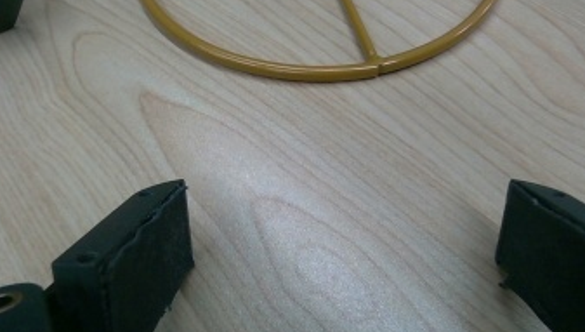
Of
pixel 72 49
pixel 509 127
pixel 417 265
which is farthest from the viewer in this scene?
pixel 72 49

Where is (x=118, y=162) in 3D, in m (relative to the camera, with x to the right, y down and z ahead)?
(-0.052, -0.001, 0.117)

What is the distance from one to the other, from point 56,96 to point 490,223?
0.143 metres

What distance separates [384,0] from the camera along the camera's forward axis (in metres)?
0.149

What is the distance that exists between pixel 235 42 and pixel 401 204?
84 millimetres

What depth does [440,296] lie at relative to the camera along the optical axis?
0.092 m

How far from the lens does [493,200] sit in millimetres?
104

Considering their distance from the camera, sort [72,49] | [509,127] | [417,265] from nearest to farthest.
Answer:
1. [417,265]
2. [509,127]
3. [72,49]

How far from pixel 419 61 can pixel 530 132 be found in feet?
0.142

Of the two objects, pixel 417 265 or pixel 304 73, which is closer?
pixel 417 265

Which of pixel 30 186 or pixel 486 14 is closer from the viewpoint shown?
pixel 30 186

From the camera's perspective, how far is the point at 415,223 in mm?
102

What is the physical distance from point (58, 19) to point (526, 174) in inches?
6.93

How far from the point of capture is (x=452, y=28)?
0.460ft

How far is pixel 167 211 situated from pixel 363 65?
83mm

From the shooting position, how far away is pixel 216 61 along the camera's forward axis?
0.134 meters

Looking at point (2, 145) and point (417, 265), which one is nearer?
point (417, 265)

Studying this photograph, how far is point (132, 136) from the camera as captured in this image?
12.1 cm

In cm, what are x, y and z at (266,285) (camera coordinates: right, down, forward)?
(-0.7, 3.1, 9.6)

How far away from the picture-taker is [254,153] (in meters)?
0.116

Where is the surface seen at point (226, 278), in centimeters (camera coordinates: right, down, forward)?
(-1.7, 2.9, 9.7)

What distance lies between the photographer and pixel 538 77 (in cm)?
12.6

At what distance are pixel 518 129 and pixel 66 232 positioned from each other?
137 millimetres
